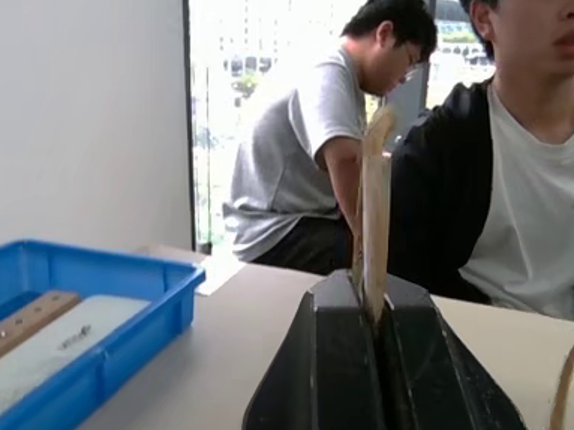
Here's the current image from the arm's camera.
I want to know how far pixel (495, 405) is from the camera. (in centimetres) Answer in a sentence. The camera is separated from pixel (495, 405) by 6.4 centimetres.
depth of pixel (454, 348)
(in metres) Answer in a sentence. In this image, the depth of pixel (454, 348) is roughly 0.069 metres.
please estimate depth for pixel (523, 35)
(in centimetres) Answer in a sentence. Pixel (523, 35) has a depth from the camera of 82.8 centimetres.
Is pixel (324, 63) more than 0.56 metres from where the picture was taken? yes
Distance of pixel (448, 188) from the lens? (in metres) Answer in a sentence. Pixel (448, 188) has a depth from the camera of 0.927 metres.
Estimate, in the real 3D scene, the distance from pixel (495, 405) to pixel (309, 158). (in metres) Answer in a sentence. Taking depth into account, pixel (495, 405) and pixel (309, 158) are 1.357 metres apart.
